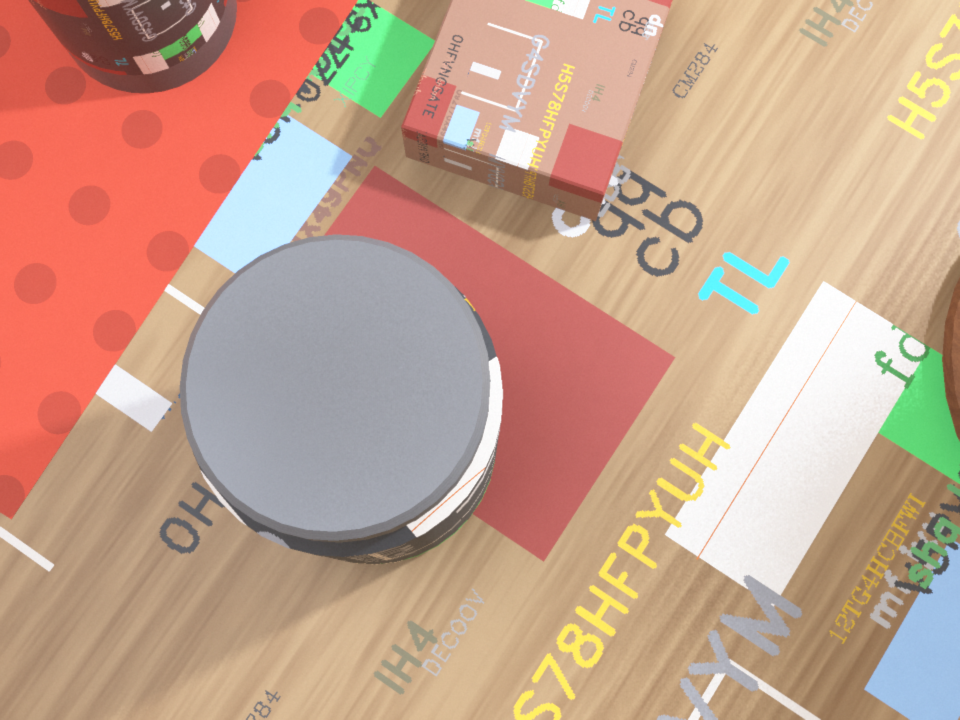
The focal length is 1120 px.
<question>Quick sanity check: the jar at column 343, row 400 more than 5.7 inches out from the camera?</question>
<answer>Yes.</answer>
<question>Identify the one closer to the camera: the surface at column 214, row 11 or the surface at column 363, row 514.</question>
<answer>The surface at column 363, row 514.</answer>
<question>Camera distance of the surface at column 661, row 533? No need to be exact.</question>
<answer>About 15 inches.</answer>
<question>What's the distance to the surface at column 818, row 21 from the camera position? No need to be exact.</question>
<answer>About 16 inches.</answer>
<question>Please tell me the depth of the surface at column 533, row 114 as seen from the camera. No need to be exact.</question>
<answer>About 15 inches.</answer>
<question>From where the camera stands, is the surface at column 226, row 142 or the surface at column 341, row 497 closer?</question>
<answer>The surface at column 341, row 497.</answer>
